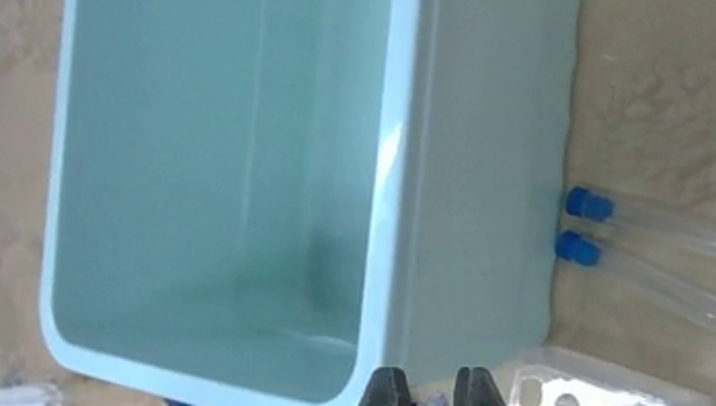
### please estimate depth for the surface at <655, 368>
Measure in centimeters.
That's 36.5 centimeters.

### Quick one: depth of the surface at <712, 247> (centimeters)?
35.4 centimeters from the camera.

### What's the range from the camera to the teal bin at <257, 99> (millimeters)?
I'd say 491 millimeters.

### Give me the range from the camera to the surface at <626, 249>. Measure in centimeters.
38.1 centimeters from the camera.

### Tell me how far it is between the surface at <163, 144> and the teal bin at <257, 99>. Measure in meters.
approx 0.062 meters

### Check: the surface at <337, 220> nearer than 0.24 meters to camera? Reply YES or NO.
NO

